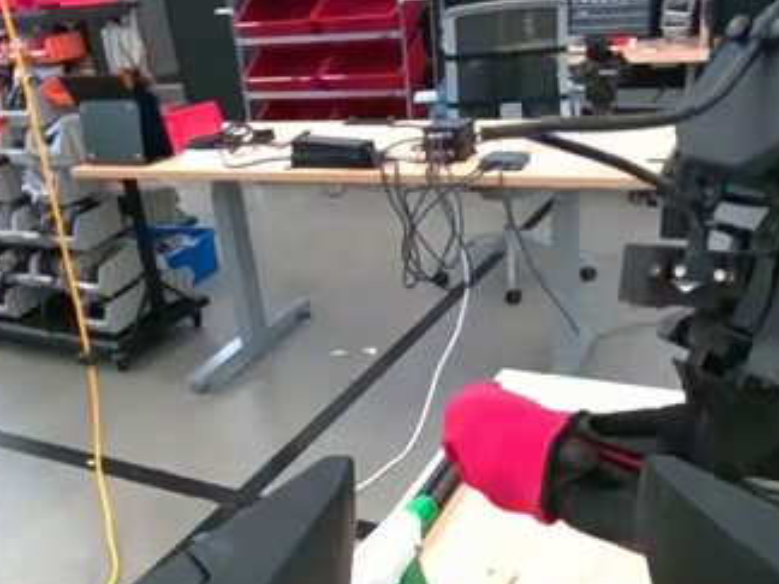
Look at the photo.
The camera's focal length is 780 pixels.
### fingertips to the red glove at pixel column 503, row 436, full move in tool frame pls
0.027 meters to the right; 0.125 meters down; 0.284 meters forward.

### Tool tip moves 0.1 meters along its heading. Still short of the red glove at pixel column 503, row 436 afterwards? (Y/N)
Y.

